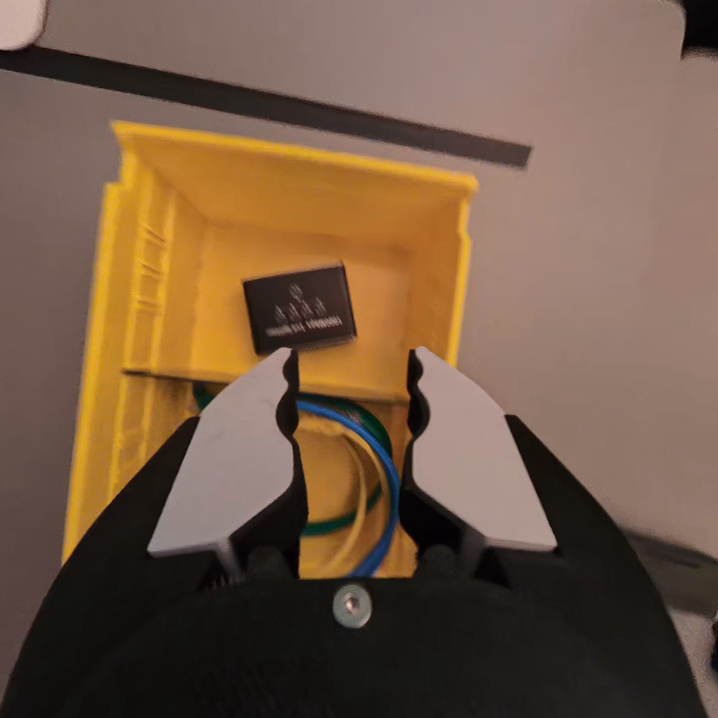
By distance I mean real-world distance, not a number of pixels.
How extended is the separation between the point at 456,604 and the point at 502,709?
1.2 centimetres

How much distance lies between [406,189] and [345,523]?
0.859 ft

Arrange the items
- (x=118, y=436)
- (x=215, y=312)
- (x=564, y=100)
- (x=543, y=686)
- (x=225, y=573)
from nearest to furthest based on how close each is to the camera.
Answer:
(x=543, y=686)
(x=225, y=573)
(x=118, y=436)
(x=215, y=312)
(x=564, y=100)

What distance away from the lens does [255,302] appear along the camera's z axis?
0.880 feet

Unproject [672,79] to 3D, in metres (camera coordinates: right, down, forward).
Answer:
(0.288, -0.256, 0.322)

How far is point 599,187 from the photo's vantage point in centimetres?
31.8

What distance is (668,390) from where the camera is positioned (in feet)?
1.117

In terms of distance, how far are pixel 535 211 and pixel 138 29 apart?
0.377 meters

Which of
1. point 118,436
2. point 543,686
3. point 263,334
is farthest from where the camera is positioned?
point 263,334

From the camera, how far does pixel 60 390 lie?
0.952 feet

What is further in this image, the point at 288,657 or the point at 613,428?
the point at 613,428

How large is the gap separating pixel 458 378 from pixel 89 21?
0.431 meters

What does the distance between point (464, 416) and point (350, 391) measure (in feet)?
0.549

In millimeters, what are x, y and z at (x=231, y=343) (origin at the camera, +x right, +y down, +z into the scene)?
(-112, -13, 295)

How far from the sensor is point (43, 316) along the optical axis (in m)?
0.290

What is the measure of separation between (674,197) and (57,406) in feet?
2.024

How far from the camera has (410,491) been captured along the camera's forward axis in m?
0.071

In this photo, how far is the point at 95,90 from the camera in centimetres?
29.4

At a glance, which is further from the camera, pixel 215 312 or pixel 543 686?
pixel 215 312

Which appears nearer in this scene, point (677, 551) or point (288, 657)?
point (288, 657)

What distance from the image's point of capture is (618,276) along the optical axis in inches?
12.56

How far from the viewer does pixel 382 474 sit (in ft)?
0.813

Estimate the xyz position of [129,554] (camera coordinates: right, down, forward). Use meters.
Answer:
(-0.041, 0.035, 0.059)
